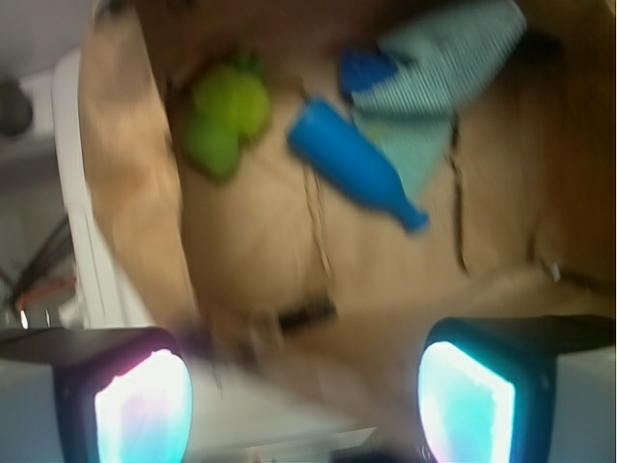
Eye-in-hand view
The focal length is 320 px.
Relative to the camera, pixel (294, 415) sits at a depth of 192 millimeters.
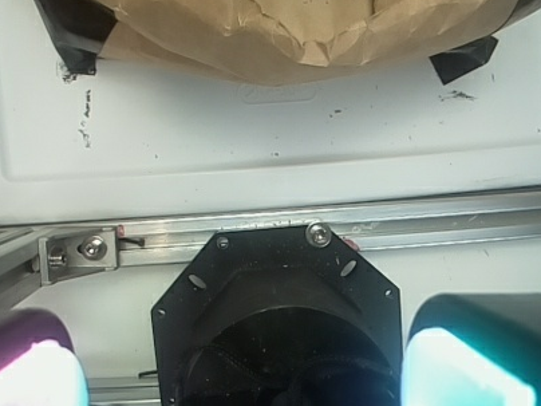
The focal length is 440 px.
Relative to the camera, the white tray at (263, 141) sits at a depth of 262 millimeters.
